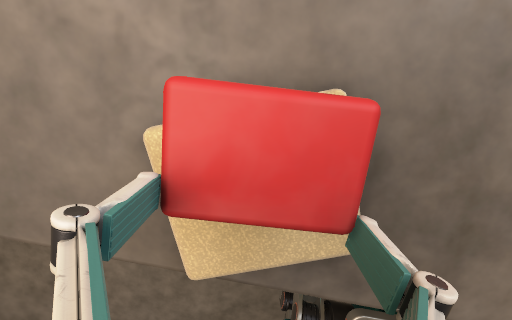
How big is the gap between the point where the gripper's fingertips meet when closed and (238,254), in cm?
9.9

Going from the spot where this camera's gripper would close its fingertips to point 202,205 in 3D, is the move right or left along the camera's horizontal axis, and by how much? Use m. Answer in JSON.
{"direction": "left", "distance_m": 0.034}

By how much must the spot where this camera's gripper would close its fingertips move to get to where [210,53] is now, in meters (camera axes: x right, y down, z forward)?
(-0.039, -0.126, 0.052)

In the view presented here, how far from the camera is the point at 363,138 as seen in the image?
153 mm

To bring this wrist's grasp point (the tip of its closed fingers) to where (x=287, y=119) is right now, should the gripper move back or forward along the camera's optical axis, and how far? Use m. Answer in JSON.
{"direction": "back", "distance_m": 0.018}

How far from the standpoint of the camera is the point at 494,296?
28.4 centimetres

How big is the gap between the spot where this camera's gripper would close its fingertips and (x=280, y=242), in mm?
91

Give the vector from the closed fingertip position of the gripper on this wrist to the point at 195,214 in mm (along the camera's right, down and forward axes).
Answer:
(-39, -1, -3)

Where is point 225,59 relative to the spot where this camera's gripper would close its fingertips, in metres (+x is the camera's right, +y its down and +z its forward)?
(-0.027, -0.121, 0.053)

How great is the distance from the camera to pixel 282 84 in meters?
0.227

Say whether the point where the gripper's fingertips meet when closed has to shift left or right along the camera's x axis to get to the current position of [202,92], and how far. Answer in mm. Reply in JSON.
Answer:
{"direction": "left", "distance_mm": 31}

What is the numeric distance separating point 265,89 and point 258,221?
3.23 inches

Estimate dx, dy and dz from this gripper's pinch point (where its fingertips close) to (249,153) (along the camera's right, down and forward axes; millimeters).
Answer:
(-4, -39, -14)

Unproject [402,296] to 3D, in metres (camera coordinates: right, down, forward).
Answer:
(0.072, 0.067, 0.127)

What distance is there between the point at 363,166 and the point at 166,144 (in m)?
0.119

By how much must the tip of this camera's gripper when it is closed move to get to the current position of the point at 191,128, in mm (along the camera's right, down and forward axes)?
(-38, -54, -17)

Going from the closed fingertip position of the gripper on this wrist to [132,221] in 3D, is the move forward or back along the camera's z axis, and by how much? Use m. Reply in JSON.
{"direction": "back", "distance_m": 0.035}

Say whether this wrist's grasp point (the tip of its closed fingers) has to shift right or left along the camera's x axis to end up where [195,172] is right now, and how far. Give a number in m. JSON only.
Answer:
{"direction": "left", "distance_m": 0.037}

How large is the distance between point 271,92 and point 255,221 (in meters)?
0.081

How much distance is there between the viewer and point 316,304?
714mm
